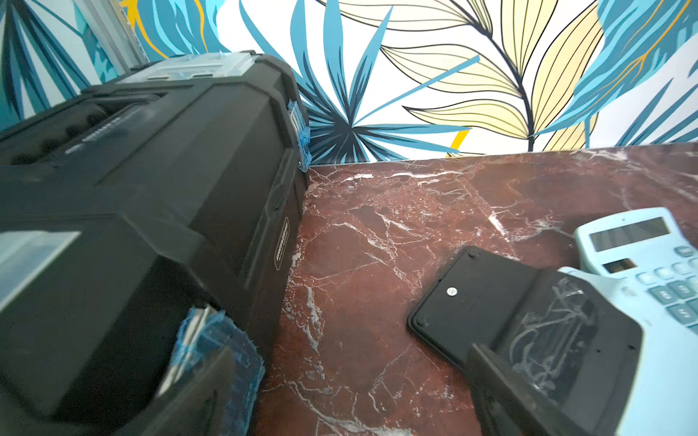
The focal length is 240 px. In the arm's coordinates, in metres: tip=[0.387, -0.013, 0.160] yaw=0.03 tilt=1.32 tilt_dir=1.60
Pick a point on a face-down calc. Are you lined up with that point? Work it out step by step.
Face-down calc: at (491, 301)
Spot straight below the gripper: (349, 434)
Error right in the image ~ 0.130 m
Error up in the image ~ 0.080 m
Image right, in the arm's axes = (cos(yaw), sin(yaw)) = (cos(0.03), sin(0.03)) = (1.000, 0.030)
Image up, in the arm's axes = (-sin(yaw), cos(yaw)) = (-0.030, 1.000)
Move = error right * image right + error up * image up = 0.130 * (1.000, 0.030) + 0.080 * (-0.030, 1.000) = (0.128, 0.084) m
Target = tip + move = (0.387, -0.013) + (0.128, 0.084) = (0.515, 0.071) m
Length of the move = sqrt(0.128**2 + 0.084**2) = 0.153 m
Lined up (within 0.02 m)? 0.153 >= 0.02, so no
